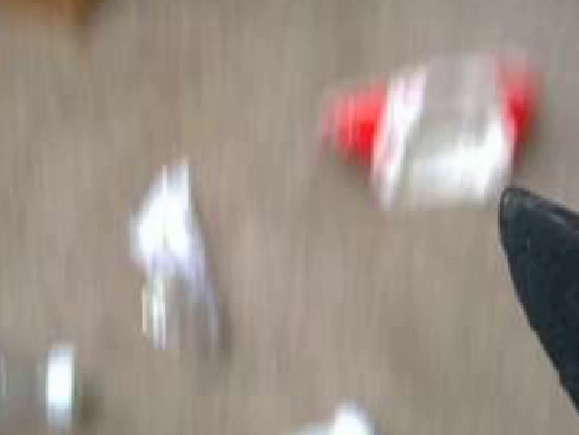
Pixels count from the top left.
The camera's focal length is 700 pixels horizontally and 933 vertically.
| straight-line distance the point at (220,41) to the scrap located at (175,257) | 9.2 inches |
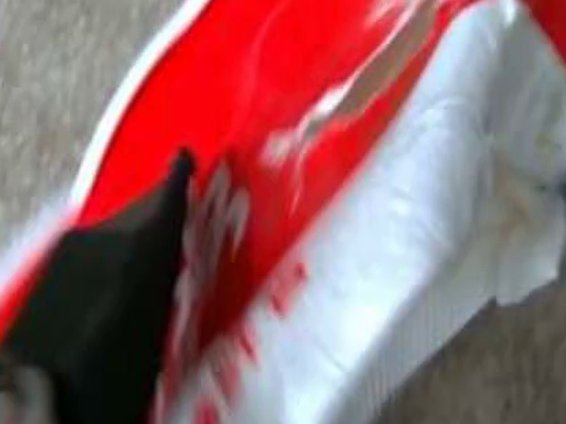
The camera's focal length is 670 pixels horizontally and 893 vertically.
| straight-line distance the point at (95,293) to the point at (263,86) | 2.0 inches |
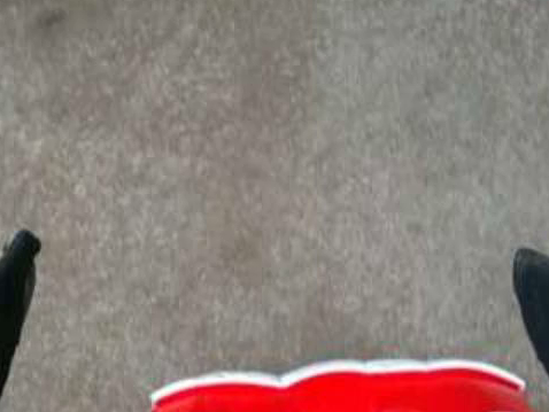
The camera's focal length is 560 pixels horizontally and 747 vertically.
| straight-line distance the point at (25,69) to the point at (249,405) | 9.2 inches |
